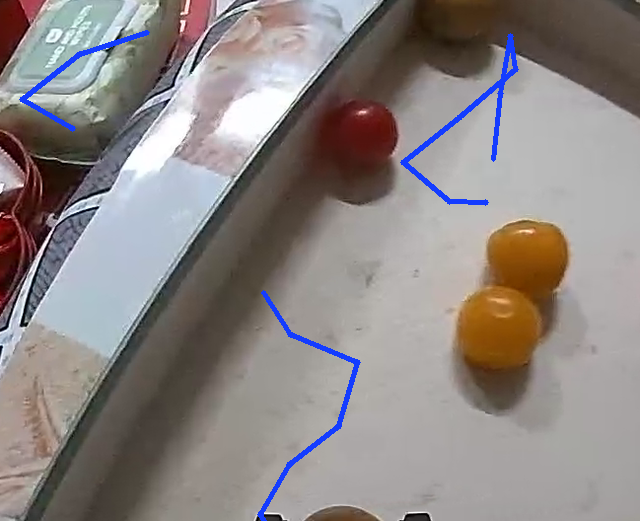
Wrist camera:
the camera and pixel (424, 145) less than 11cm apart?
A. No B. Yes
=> A.
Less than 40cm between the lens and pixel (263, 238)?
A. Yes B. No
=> A.
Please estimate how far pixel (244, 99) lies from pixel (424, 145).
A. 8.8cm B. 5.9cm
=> B.
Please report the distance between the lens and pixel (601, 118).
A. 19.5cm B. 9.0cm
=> A.
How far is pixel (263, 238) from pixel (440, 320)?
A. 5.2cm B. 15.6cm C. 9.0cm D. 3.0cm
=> A.
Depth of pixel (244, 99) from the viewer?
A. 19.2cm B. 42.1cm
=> A.
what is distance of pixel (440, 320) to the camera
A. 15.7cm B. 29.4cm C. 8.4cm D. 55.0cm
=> A.
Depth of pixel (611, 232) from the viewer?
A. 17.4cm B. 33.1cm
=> A.
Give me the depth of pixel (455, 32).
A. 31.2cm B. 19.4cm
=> B.
